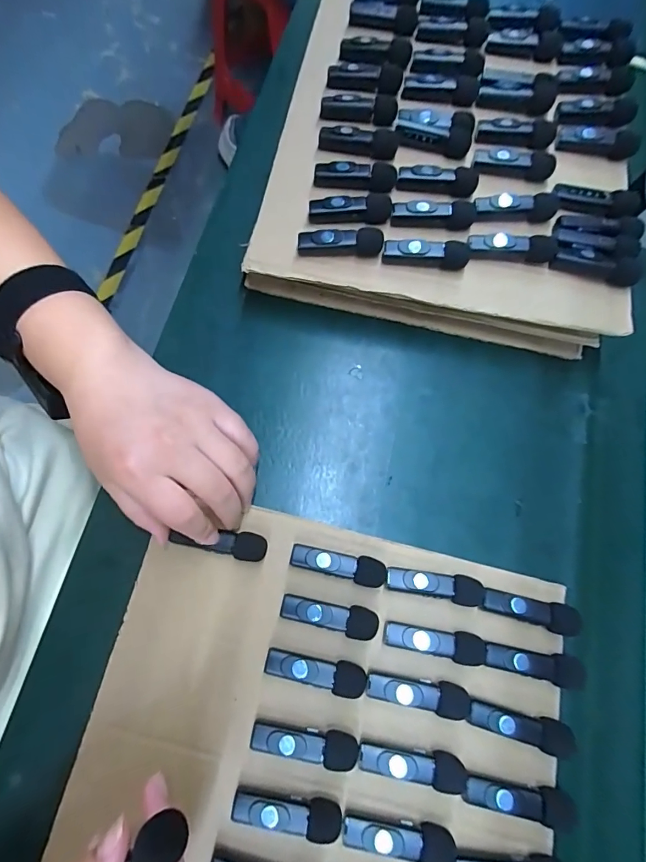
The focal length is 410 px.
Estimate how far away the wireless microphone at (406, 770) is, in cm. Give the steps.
Edge pixels: (359, 749), (467, 779)
True size parallel to the image plane ≈ 6.9 cm
Size in pixels = √((467 − 359)² + (779 − 749)²) = 112 px
Distance from the camera = focal length × true size ÷ size in pixels = 410 × 6.9 ÷ 112 = 25.3 cm
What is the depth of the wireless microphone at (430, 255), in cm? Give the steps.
Edge pixels: (381, 254), (470, 256)
True size parallel to the image plane ≈ 6.7 cm
Size in pixels = √((470 − 381)² + (256 − 254)²) = 89 px
Distance from the camera = focal length × true size ÷ size in pixels = 410 × 6.7 ÷ 89 = 30.9 cm
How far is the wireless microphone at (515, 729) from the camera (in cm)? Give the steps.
Edge pixels: (469, 705), (575, 746)
True size parallel to the image plane ≈ 7.2 cm
Size in pixels = √((575 − 469)² + (746 − 705)²) = 114 px
Distance from the camera = focal length × true size ÷ size in pixels = 410 × 7.2 ÷ 114 = 25.9 cm
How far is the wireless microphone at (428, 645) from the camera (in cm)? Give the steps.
Edge pixels: (383, 635), (486, 652)
True size parallel to the image plane ≈ 6.9 cm
Size in pixels = √((486 − 383)² + (652 − 635)²) = 104 px
Distance from the camera = focal length × true size ÷ size in pixels = 410 × 6.9 ÷ 104 = 27.2 cm
